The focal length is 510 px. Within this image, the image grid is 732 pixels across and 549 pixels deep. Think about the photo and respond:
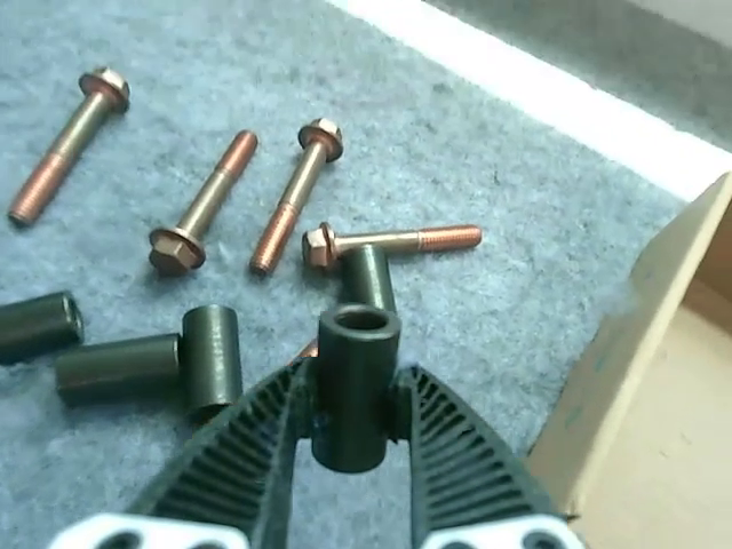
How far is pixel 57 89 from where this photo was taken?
0.748ft

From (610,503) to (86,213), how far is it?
217 millimetres

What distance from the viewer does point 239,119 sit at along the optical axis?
0.780ft

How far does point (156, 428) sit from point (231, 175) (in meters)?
0.10

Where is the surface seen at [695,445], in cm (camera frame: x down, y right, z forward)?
(6.3, 11.7, 19.0)

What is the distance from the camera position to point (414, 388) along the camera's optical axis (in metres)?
0.12

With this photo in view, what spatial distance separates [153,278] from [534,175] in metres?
0.18

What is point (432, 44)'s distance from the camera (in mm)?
293

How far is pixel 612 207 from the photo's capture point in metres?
0.25

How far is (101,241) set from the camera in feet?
0.64

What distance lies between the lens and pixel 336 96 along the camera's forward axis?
25.7 centimetres

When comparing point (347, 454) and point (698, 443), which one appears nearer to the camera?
point (347, 454)

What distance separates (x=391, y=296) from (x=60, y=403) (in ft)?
0.37

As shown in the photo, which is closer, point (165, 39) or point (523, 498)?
point (523, 498)

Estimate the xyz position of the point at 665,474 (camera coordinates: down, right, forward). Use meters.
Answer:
(0.070, 0.101, 0.183)

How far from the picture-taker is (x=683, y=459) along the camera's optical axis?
0.612ft

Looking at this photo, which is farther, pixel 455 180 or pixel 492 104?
pixel 492 104
